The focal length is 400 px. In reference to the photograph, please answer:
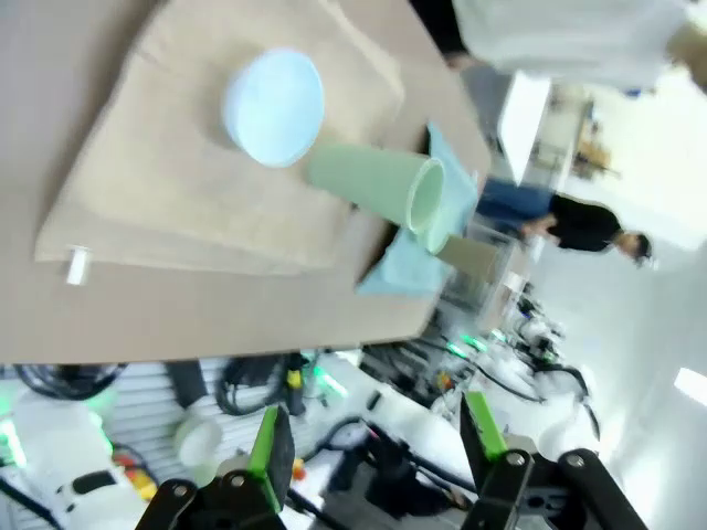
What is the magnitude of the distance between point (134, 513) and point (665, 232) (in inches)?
163.13

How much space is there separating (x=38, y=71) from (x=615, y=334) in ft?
13.20

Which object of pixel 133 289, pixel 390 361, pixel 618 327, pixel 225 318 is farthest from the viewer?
pixel 618 327

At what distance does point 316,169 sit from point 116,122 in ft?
0.83

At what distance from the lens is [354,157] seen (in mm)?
459

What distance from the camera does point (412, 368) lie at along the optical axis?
2182 mm

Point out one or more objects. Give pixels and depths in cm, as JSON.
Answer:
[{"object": "beige mat", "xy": [167, 188], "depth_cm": 36.1}]

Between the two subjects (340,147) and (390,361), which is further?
(390,361)

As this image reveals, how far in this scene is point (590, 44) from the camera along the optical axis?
0.67m

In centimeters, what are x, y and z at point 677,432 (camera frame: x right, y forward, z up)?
(308.4, 258.9, -147.6)

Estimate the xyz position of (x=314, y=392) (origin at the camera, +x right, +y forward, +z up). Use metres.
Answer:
(-0.087, 1.053, -0.322)

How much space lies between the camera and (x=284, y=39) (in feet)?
1.32

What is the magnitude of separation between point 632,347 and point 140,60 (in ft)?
13.09

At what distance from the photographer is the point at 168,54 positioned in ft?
0.97

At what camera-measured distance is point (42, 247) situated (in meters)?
0.28

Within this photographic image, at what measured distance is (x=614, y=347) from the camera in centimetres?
308.2

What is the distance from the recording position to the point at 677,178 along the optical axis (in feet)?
9.22

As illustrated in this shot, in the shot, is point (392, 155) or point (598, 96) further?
point (598, 96)
